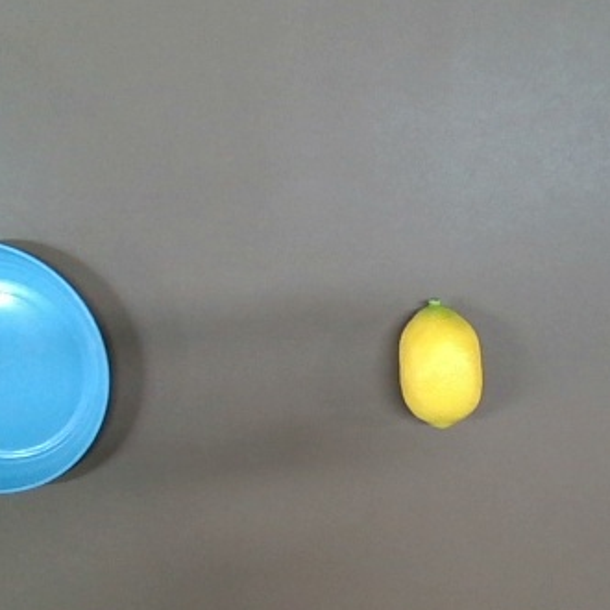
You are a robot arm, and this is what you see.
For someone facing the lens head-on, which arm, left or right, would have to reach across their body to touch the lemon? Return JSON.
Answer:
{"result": "right"}
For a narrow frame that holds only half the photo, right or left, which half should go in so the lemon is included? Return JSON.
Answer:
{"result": "right"}
